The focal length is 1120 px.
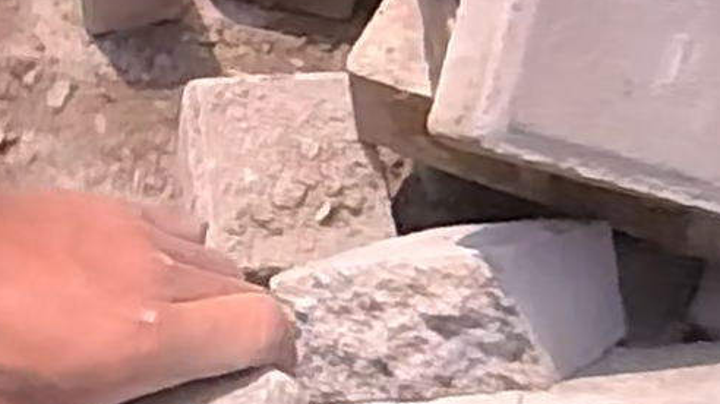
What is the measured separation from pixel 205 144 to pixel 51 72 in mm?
142

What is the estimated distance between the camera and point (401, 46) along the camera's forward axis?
23.10 inches

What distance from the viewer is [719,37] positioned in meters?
0.439

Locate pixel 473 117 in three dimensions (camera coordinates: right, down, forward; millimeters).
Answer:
(42, -32, 428)

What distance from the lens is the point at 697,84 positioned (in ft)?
1.442

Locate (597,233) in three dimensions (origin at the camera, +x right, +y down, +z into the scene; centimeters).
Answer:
(11.3, 1.4, 55.5)

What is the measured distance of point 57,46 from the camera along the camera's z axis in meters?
0.699

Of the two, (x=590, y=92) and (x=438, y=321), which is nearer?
(x=590, y=92)

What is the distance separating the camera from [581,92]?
1.415 feet

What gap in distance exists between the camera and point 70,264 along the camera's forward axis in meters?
0.325

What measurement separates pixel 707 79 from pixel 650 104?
2.4 centimetres

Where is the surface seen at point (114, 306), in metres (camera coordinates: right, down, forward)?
(-0.070, 0.030, 0.320)

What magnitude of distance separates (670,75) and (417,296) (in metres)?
0.141

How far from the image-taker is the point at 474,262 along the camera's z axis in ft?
1.593

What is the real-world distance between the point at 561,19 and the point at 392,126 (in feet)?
0.609

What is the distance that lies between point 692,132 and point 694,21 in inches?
1.66

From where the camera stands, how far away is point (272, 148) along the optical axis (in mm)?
613

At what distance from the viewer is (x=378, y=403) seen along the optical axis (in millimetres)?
504

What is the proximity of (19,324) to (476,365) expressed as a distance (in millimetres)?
237
